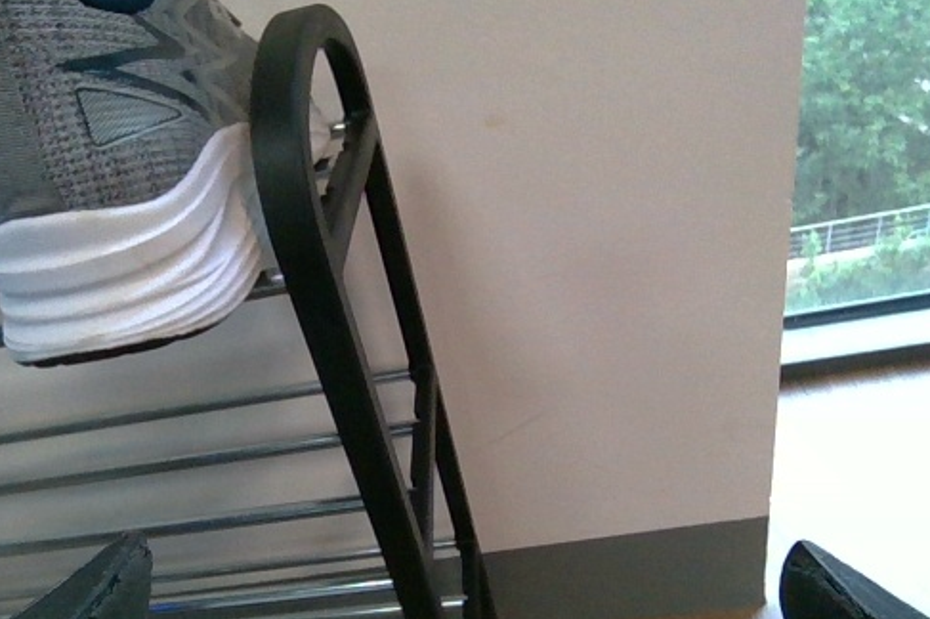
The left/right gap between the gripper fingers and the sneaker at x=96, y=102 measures 10.2 centimeters left.
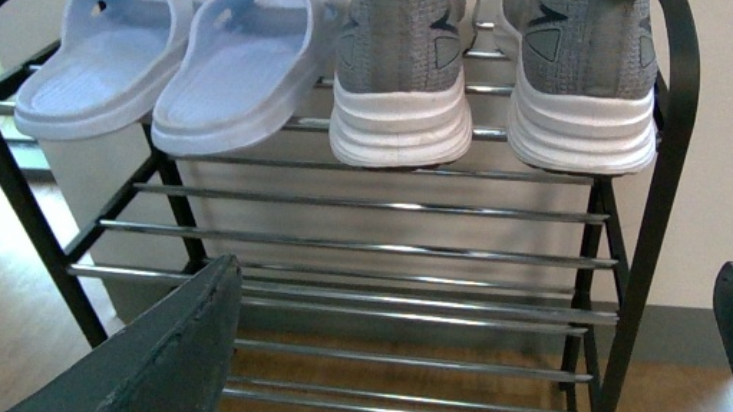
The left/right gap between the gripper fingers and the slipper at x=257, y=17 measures 13.5 centimeters left.
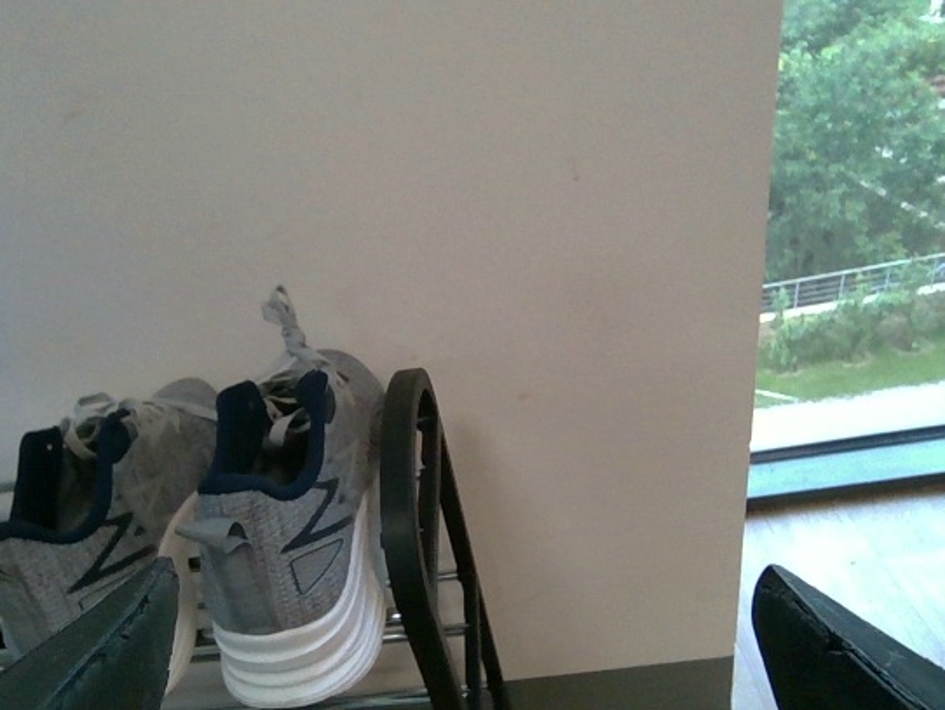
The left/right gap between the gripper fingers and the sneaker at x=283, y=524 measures 6.3 centimeters left.
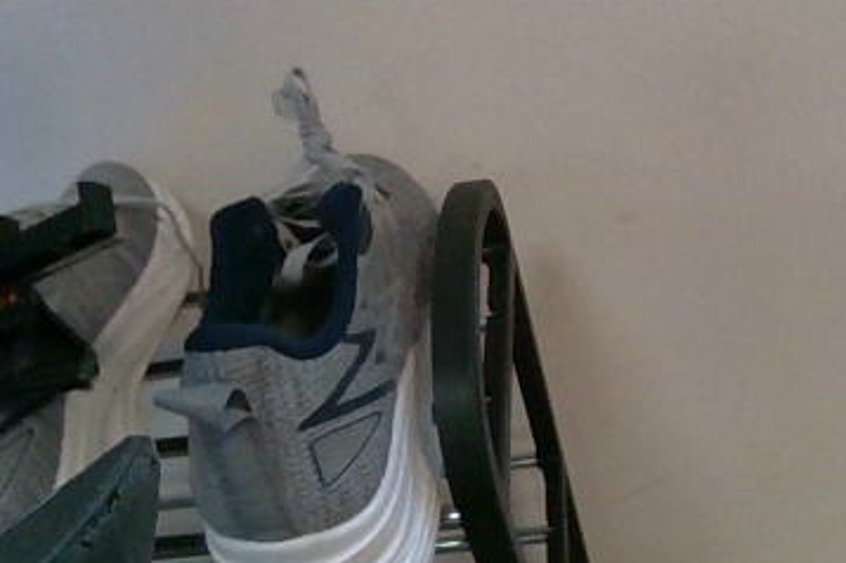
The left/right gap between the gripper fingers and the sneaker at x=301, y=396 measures 6.3 centimeters left.
